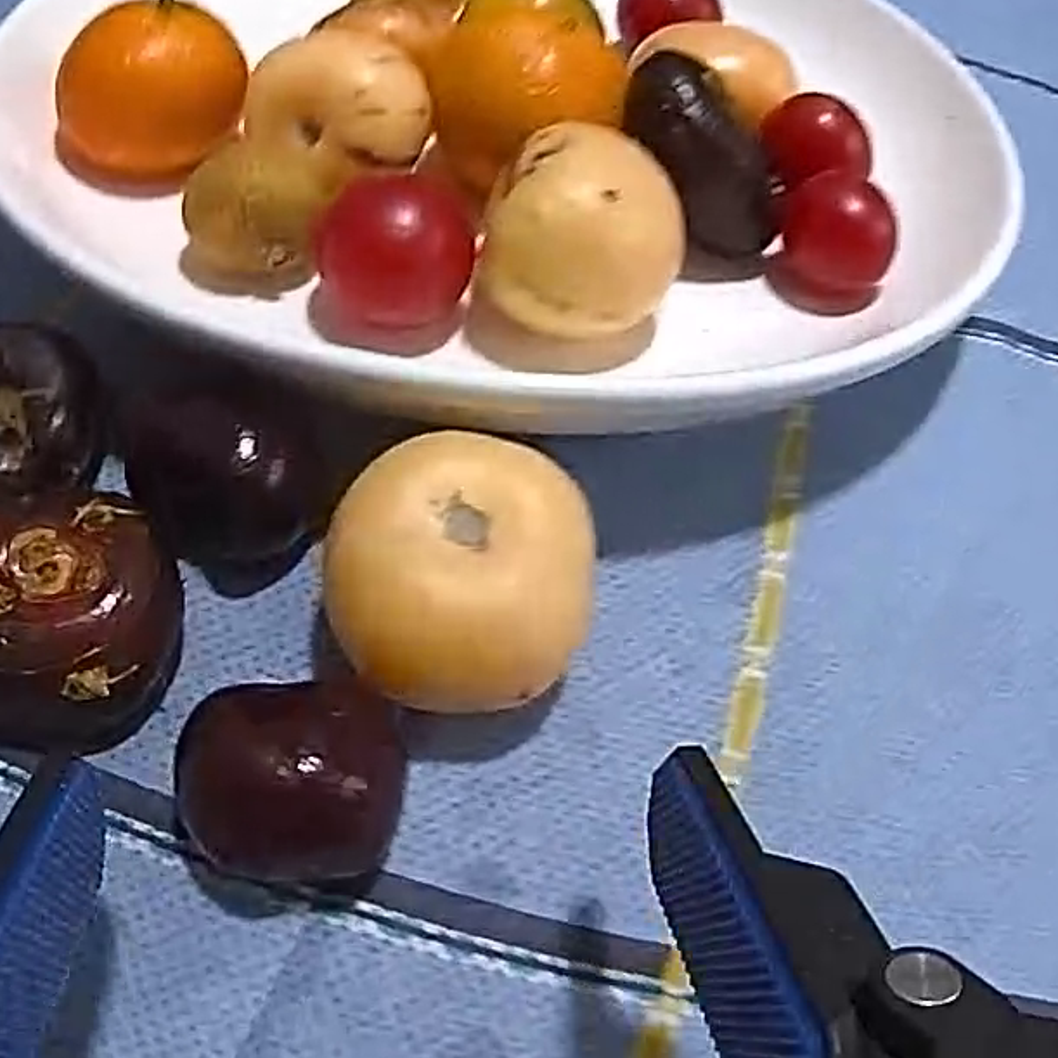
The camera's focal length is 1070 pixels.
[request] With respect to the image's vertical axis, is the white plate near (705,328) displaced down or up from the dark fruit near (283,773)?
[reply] Up.
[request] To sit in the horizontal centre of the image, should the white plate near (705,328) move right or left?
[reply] Left.
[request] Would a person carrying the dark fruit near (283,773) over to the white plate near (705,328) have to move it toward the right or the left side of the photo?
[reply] Right.
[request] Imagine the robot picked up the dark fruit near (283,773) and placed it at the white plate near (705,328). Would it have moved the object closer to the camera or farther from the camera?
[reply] Farther.
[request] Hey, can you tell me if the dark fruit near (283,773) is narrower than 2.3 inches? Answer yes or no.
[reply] Yes.
